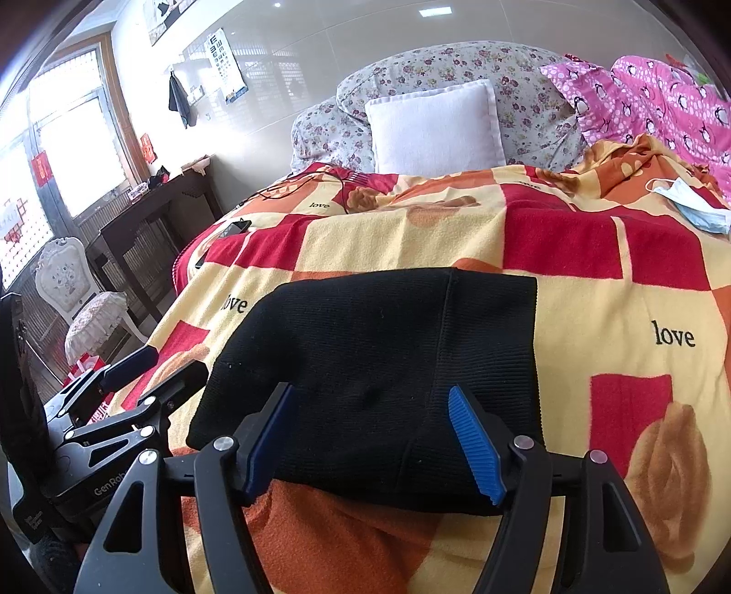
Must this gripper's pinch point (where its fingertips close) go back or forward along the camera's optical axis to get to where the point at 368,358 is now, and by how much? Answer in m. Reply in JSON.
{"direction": "forward", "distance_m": 0.031}

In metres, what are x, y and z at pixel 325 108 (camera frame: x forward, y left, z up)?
(0.843, 0.173, 0.775)

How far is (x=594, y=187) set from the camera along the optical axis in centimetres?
40.3

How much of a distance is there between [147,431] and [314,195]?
2.374ft

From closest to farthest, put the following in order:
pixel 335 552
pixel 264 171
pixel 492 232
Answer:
pixel 335 552 → pixel 492 232 → pixel 264 171

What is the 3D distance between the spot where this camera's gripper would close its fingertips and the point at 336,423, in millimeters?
32

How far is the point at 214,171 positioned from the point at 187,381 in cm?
195.3

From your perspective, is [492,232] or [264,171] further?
[264,171]

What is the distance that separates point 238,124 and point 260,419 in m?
1.779

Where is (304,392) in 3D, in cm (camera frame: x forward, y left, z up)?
(16.2, 4.1, -4.7)

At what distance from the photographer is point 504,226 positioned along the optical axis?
0.761 feet

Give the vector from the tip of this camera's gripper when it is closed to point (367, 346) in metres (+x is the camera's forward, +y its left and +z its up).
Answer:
(0.034, 0.004, 0.017)

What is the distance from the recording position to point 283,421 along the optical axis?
0.096m

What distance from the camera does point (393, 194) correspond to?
0.664 m

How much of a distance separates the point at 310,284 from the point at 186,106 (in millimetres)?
2038

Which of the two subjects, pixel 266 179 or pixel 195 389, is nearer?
pixel 195 389

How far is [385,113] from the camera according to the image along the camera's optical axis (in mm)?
691

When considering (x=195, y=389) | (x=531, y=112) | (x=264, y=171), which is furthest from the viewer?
(x=264, y=171)

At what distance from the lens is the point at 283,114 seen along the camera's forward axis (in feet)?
3.688

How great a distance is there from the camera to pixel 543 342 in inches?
7.27

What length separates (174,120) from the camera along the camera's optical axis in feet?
4.176

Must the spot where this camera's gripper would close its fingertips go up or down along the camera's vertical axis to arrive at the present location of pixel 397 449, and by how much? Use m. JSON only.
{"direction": "down", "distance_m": 0.023}

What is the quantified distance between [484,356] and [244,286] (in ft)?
1.013

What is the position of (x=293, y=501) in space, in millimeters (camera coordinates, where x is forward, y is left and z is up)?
(137, 47, -113)

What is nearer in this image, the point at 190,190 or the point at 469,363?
the point at 469,363

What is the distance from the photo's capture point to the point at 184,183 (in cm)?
136.5

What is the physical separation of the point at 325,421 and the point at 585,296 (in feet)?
0.738
